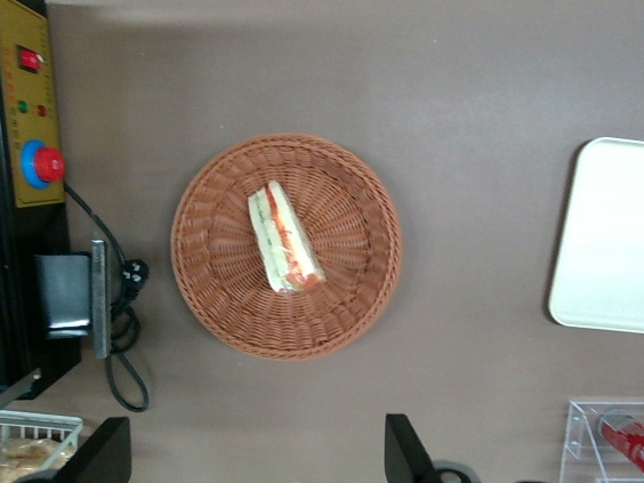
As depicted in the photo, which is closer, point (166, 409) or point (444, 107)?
point (444, 107)

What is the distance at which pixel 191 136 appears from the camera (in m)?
0.59

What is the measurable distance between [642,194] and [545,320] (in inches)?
8.52

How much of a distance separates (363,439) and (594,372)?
0.36m

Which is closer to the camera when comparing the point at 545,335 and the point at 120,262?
the point at 120,262

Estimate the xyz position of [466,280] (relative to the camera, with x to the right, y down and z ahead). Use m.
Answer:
(0.205, 0.055, 0.629)

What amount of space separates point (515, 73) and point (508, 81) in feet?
0.04

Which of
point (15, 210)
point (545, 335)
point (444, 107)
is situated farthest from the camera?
point (545, 335)

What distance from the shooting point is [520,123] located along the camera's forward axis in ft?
1.96

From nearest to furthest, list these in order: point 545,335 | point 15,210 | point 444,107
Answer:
point 15,210 < point 444,107 < point 545,335

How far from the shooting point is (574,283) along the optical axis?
24.70 inches

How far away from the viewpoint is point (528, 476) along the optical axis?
67.6cm

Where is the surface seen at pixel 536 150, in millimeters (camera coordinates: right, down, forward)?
(291, -124, 602)

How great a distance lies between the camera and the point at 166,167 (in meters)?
0.60

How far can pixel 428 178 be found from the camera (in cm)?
60.7

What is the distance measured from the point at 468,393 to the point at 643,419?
270 millimetres

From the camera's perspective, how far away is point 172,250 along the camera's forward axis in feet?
1.84

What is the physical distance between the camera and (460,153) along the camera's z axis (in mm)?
602

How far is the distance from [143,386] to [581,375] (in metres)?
0.65

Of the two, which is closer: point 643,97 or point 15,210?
point 15,210

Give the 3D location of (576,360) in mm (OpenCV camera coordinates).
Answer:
(375, 176, 649)

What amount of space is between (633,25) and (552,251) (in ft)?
1.01

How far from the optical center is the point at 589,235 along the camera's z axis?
0.62m
